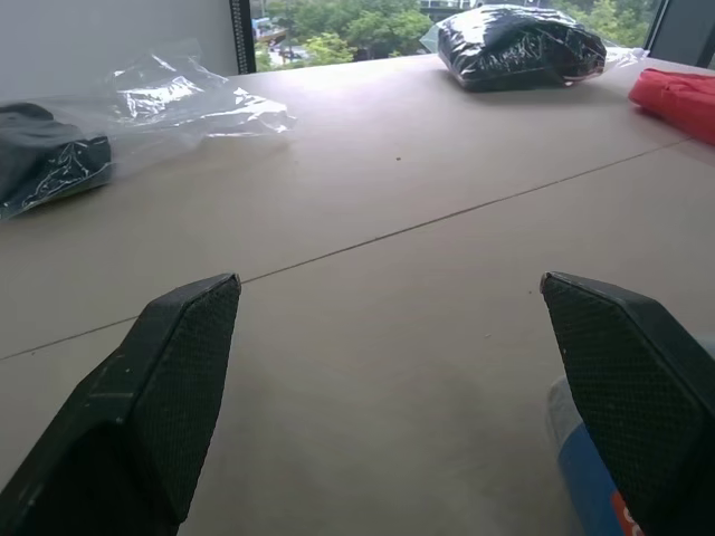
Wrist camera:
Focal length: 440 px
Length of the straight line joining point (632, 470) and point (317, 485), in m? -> 0.084
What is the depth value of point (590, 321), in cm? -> 8.2
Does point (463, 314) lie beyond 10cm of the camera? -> Yes.
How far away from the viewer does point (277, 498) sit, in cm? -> 11.7
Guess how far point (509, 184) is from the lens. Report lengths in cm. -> 29.6
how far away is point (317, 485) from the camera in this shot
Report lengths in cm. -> 12.5
